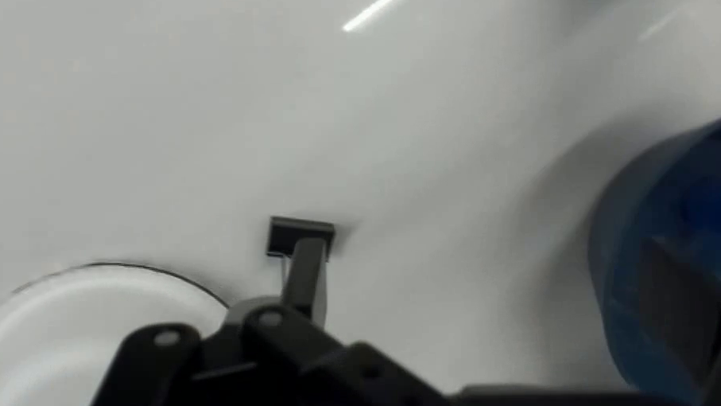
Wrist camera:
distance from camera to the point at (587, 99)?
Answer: Looks like 12.5 inches.
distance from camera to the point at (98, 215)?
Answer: Looks like 11.4 inches.
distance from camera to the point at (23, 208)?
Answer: Looks like 11.1 inches.
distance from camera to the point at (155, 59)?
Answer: Looks like 10.7 inches.
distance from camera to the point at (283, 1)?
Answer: Looks like 10.8 inches.
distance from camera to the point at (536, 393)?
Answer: Looks like 3.8 inches.
